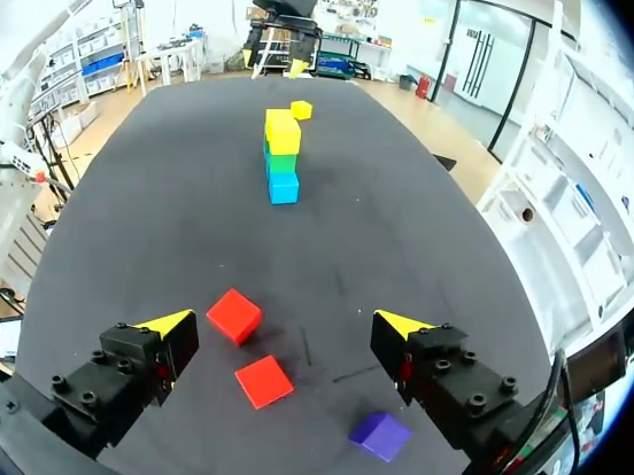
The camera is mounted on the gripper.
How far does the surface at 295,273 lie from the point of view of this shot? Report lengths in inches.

9.1 inches

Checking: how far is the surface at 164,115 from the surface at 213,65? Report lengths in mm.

3874 millimetres

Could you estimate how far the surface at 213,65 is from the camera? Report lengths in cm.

298.9 centimetres

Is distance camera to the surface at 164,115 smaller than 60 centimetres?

yes

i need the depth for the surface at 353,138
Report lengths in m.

0.427 metres

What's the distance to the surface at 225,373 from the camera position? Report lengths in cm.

16.0 centimetres

